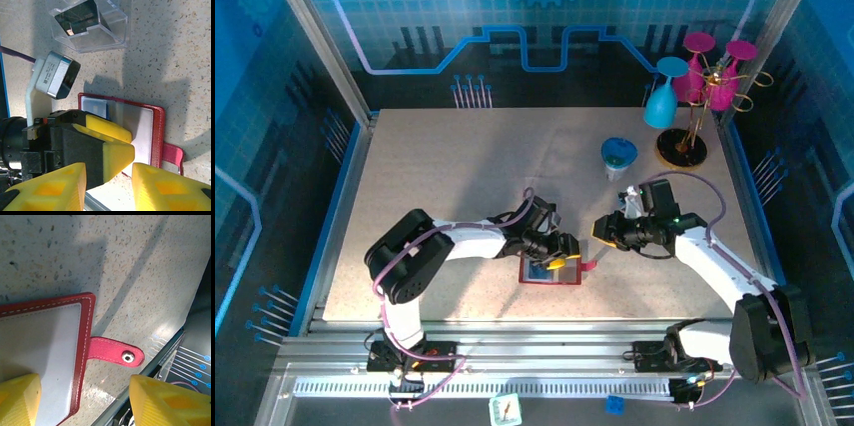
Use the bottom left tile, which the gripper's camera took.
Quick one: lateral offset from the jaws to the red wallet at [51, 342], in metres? 0.018 metres to the left
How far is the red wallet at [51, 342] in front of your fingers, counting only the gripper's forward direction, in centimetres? about 1.0 centimetres
